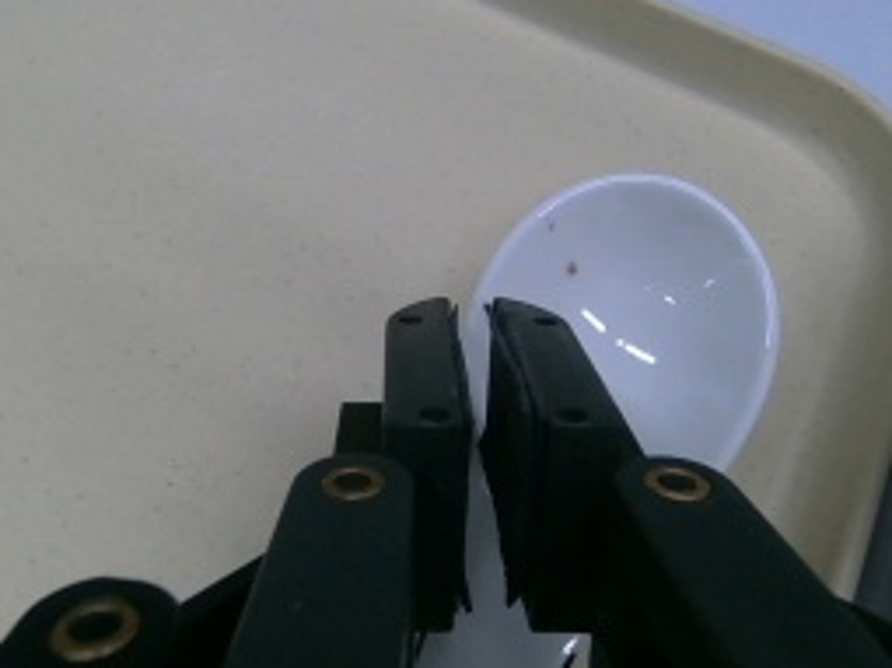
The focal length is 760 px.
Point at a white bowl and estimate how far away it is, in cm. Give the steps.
Position in the image: (631, 257)
Opposite edges: (482, 284), (778, 336)
Size in the image = √((778 − 482)² + (336 − 284)²) = 301 px
Real size ≈ 4.3 cm
Depth = focal length × real size / size in the image = 760 × 4.3 / 301 = 10.9 cm
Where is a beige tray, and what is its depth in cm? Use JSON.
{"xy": [82, 155], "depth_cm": 14.3}
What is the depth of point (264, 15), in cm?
16.2
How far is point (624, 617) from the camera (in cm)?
6.9
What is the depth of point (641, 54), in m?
0.156
